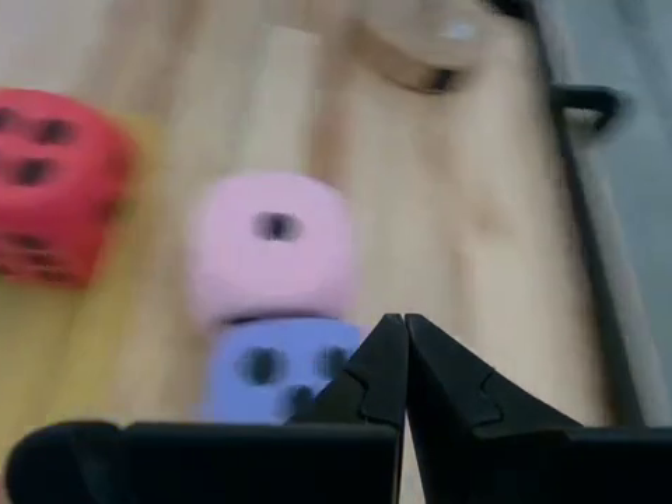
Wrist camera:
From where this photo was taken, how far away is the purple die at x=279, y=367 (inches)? 7.8
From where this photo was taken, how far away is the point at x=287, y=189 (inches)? 9.5
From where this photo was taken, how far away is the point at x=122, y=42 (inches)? 14.7
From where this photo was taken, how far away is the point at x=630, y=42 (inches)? 81.7
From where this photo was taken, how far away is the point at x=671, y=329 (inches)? 54.6
